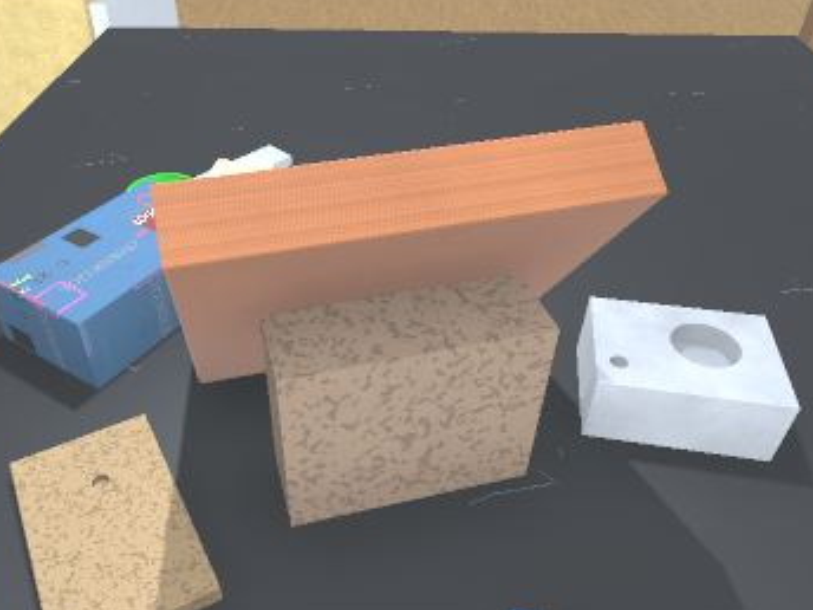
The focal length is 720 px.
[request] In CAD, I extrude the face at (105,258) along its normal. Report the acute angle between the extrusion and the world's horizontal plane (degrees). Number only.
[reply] 90
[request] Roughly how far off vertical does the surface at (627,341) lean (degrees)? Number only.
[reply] 90
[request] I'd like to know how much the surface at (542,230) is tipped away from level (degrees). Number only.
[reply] 56
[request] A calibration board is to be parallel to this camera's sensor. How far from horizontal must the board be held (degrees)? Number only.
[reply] 51
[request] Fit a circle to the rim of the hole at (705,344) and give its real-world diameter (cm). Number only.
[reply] 3
